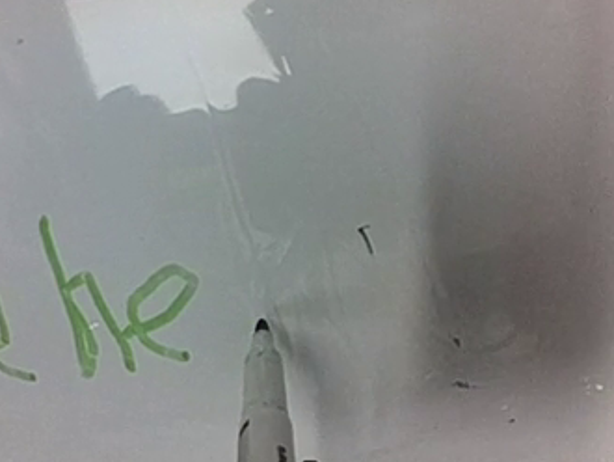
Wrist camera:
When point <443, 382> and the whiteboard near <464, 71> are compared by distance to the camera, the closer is the whiteboard near <464, 71>.
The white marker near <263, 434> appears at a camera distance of 11.0 cm.
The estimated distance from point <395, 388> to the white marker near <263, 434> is 5.6 cm.
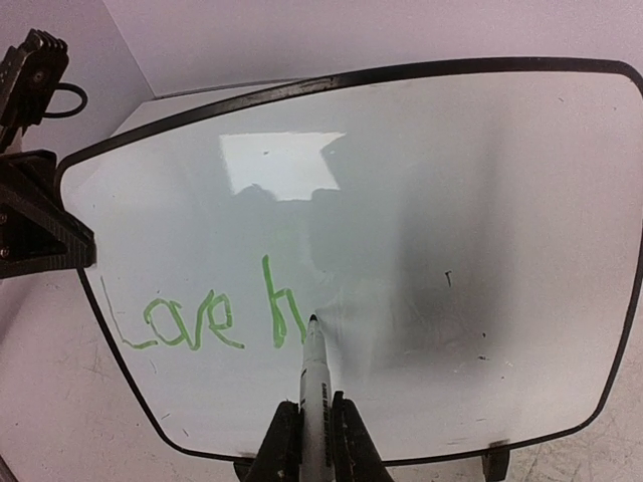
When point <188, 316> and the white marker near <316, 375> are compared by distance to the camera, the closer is the white marker near <316, 375>.
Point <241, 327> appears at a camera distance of 15.8 cm.
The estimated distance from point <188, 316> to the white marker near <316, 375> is 8.1 cm.
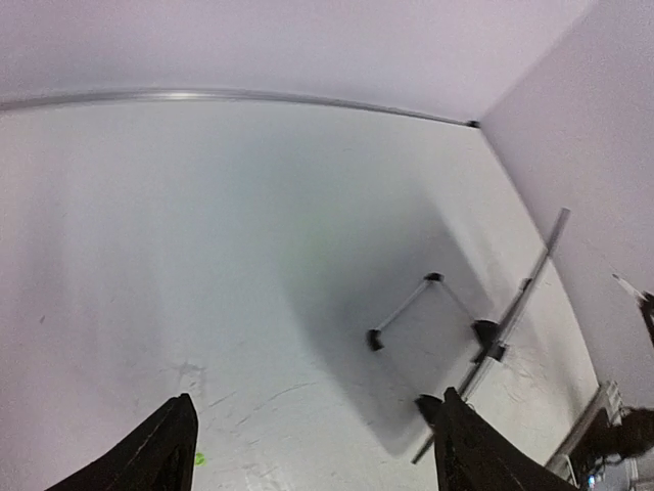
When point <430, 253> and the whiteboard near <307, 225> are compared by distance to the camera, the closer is the whiteboard near <307, 225>.
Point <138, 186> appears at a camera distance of 36.4 cm.
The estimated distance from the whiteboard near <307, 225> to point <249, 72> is 27.6 cm.
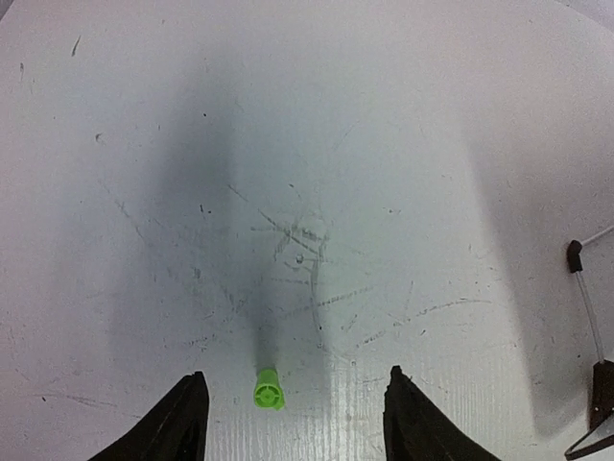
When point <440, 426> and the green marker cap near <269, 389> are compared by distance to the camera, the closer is point <440, 426>.
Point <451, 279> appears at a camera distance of 18.4 cm.
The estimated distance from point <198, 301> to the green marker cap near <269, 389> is 6.7 cm.
